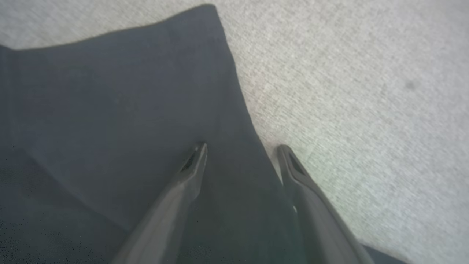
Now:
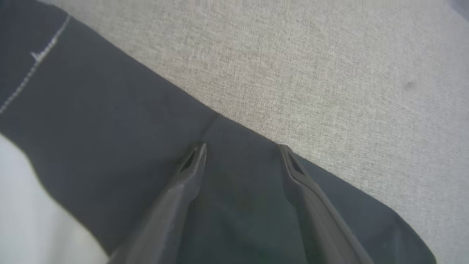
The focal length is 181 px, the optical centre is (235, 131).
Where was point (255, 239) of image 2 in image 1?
out of view
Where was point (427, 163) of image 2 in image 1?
out of view
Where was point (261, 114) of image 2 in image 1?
moved
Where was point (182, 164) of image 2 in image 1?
on the gripper
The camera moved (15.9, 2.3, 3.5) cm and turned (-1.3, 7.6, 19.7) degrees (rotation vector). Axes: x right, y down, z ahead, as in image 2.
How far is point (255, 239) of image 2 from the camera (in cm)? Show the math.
Match in image 1: out of view, so can't triangulate
Estimated depth ≈ 9.8 cm
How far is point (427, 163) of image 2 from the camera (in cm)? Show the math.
Match in image 1: out of view, so can't triangulate
Estimated depth ≈ 14.5 cm
